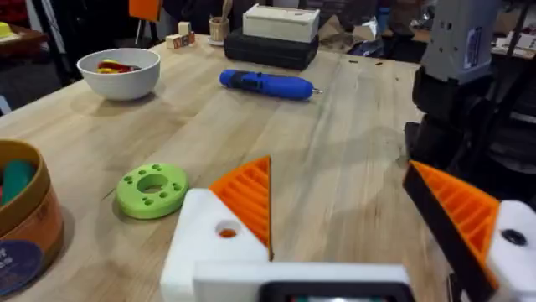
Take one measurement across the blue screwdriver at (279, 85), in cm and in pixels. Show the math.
Physical size ≈ 22.6 cm
Opposite edges: (219, 76), (321, 92)
Apparent size = sqrt((321 - 219)^2 + (92 - 76)^2) = 103 px
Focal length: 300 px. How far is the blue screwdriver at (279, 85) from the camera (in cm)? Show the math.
Depth = focal length * physical size / apparent size = 300 * 22.6 / 103 = 65.8 cm
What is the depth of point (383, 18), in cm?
170.8
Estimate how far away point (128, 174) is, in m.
0.40
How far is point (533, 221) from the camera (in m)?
0.14
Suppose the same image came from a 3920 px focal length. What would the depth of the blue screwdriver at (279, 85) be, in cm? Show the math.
Depth = focal length * physical size / apparent size = 3920 * 22.6 / 103 = 860.1 cm
